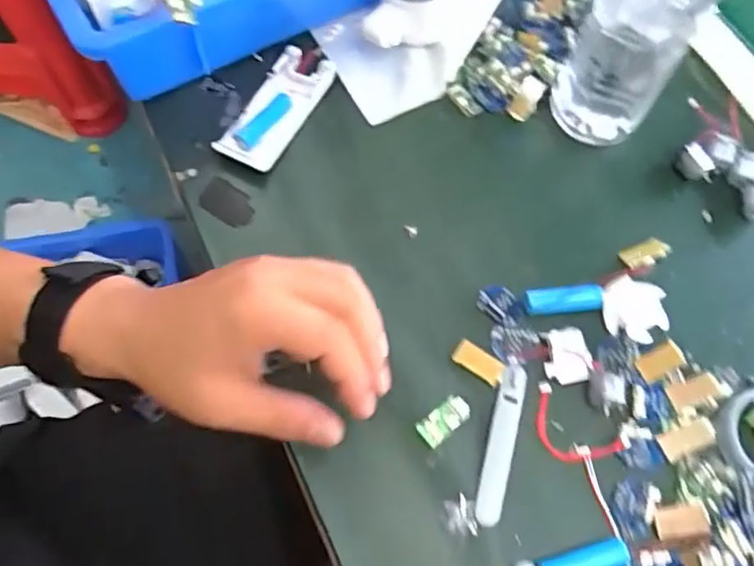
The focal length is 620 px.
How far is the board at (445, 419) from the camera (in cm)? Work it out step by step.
Edge pixels: (422, 438), (466, 402)
Physical span ≈ 3.4 cm
Apparent span = √((466 - 422)² + (438 - 402)²) = 57 px
Depth = focal length × physical span / apparent span = 620 × 3.4 / 57 = 37.0 cm
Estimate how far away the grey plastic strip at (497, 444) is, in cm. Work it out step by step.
Edge pixels: (517, 364), (483, 527)
Physical span ≈ 9.8 cm
Apparent span = √((517 - 483)² + (527 - 364)²) = 167 px
Depth = focal length × physical span / apparent span = 620 × 9.8 / 167 = 36.4 cm
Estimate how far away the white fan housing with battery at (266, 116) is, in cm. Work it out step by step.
Edge pixels: (319, 49), (234, 160)
Physical span ≈ 10.1 cm
Apparent span = √((319 - 234)² + (160 - 49)²) = 140 px
Depth = focal length × physical span / apparent span = 620 × 10.1 / 140 = 44.7 cm
